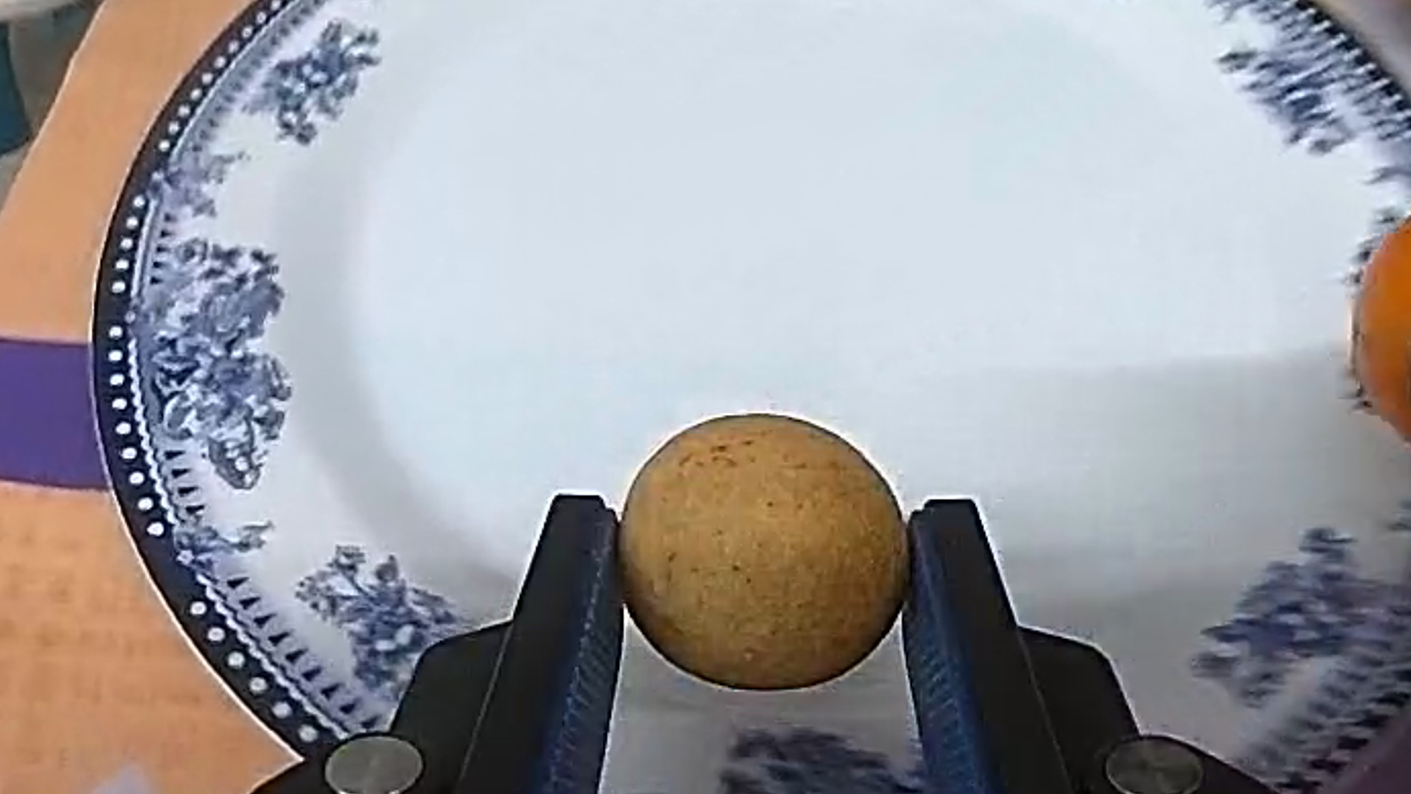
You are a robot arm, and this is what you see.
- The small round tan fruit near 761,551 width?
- Around 1.0 in
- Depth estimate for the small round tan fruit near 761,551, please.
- Around 4.2 in
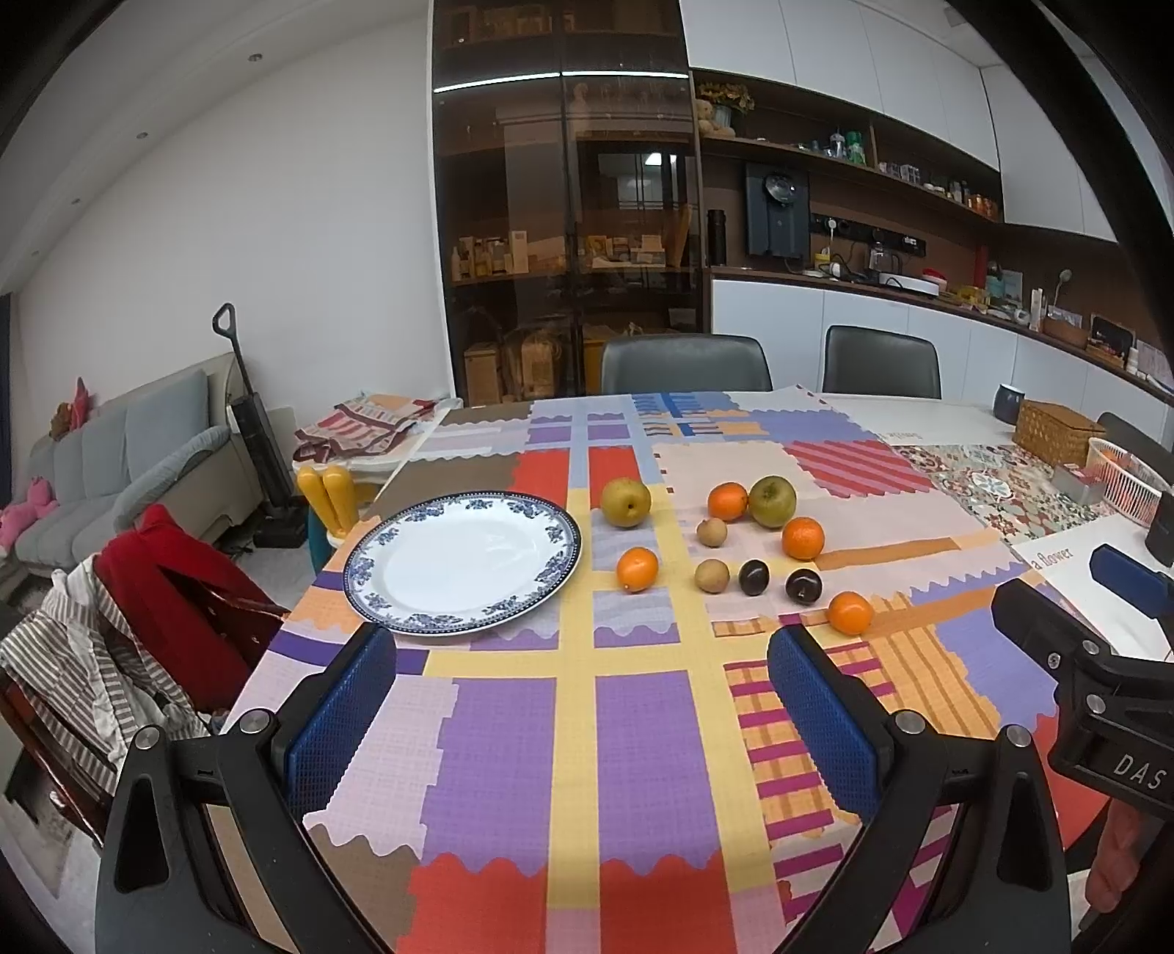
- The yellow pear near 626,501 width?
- Around 1.9 in
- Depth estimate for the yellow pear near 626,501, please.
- Around 16.5 in
